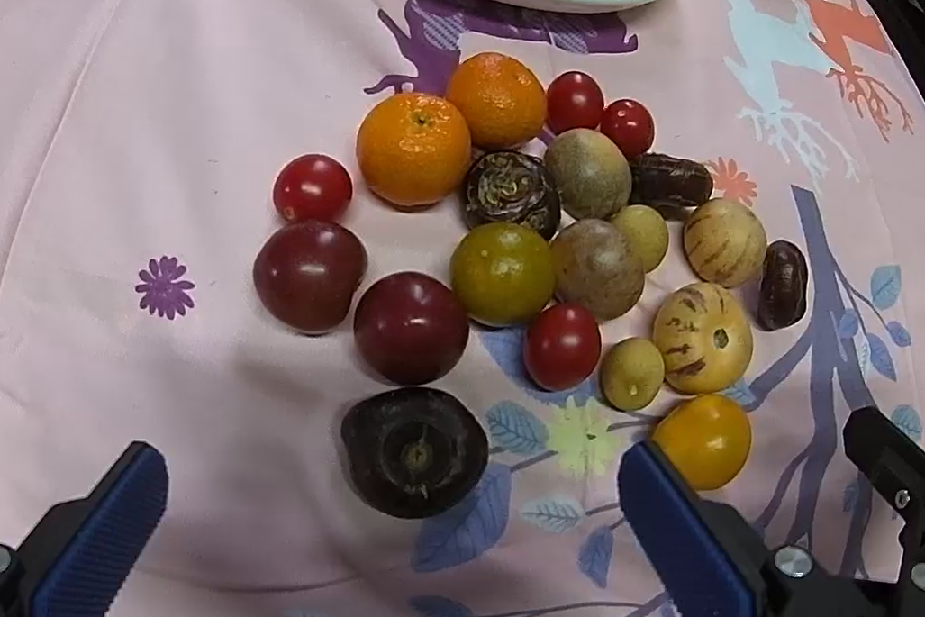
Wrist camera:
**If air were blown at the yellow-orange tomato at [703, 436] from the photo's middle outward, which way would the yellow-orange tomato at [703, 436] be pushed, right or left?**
right

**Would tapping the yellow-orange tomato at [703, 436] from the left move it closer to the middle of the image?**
no

